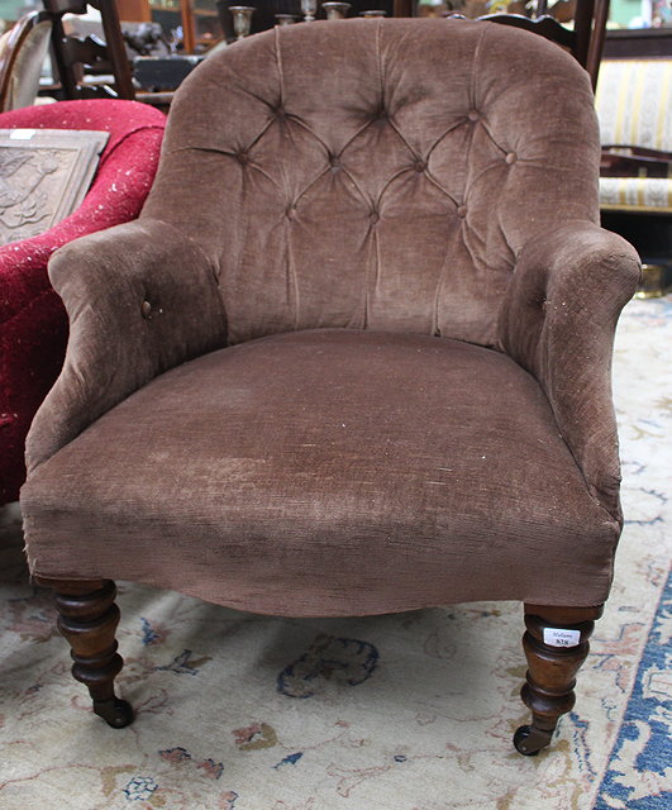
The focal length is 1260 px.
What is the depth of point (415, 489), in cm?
118.6
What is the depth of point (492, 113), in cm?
161.6
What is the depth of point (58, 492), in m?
1.231
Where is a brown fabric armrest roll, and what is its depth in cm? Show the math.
Location: (575, 338)
Edge pixels: (562, 227), (615, 518)
Size in the image = √((615 − 562)² + (518 − 227)²) = 296 px
Actual size ≈ 30.2 cm
Distance from the camera = focal length × actual size ÷ size in the image = 1260 × 30.2 ÷ 296 = 128.6 cm
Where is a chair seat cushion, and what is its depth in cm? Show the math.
Location: (330, 481)
Edge pixels: (32, 481), (584, 486)
Size in the image = √((584 − 32)² + (486 − 481)²) = 552 px
Actual size ≈ 53.9 cm
Distance from the camera = focal length × actual size ÷ size in the image = 1260 × 53.9 ÷ 552 = 123.0 cm
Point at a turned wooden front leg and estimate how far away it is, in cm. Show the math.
Location: (552, 668)
Edge pixels: (530, 754), (566, 608)
Size in the image = √((566 − 530)² + (754 − 608)²) = 150 px
Actual size ≈ 15.1 cm
Distance from the camera = focal length × actual size ÷ size in the image = 1260 × 15.1 ÷ 150 = 126.8 cm
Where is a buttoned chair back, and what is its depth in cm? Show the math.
Location: (376, 172)
Edge pixels: (148, 203), (596, 142)
Size in the image = √((596 − 148)² + (203 − 142)²) = 452 px
Actual size ≈ 59.4 cm
Distance from the camera = focal length × actual size ÷ size in the image = 1260 × 59.4 ÷ 452 = 165.6 cm
